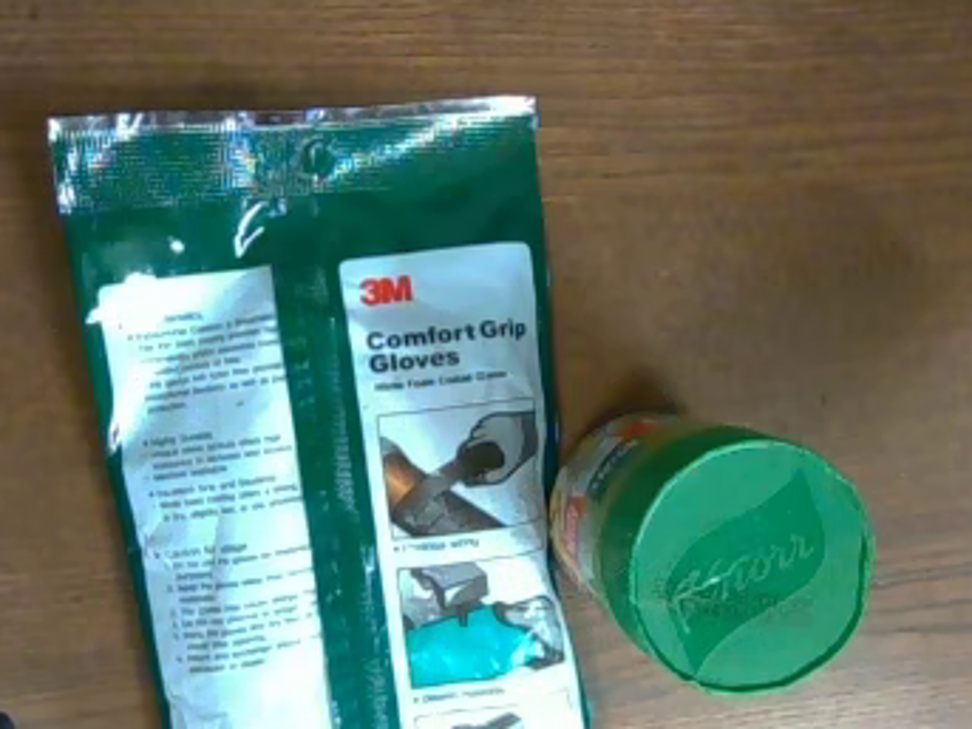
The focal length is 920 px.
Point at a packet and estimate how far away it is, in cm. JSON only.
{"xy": [310, 245], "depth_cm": 27.2}
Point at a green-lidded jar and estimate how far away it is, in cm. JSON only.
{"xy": [712, 531], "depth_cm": 22.5}
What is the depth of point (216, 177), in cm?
26.0
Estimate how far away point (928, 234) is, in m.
0.318
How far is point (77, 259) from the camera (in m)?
0.254
